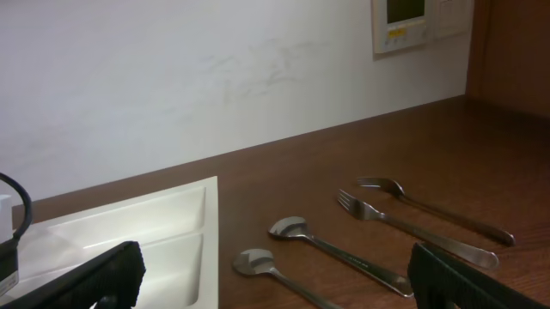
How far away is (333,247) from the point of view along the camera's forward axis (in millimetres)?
326

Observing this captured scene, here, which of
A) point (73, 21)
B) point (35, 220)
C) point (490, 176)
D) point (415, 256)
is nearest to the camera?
point (415, 256)

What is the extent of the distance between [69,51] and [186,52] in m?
0.210

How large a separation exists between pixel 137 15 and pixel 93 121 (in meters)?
0.230

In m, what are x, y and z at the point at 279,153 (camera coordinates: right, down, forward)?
(0.015, -0.001, 0.586)

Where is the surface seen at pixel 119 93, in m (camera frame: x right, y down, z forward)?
(-0.303, -0.120, 0.551)

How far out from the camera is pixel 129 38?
51.5cm

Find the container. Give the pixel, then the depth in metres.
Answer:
(164, 215), 0.416 metres

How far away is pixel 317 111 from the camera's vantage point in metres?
0.636

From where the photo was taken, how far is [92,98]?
546mm

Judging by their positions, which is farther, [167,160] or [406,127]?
[167,160]

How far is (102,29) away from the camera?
50.2 cm

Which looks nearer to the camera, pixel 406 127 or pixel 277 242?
pixel 277 242

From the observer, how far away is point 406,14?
1.882 ft

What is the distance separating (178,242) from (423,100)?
632 mm

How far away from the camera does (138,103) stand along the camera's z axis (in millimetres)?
564

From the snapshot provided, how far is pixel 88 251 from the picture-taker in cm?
40.7

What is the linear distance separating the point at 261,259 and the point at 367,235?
13.0 centimetres
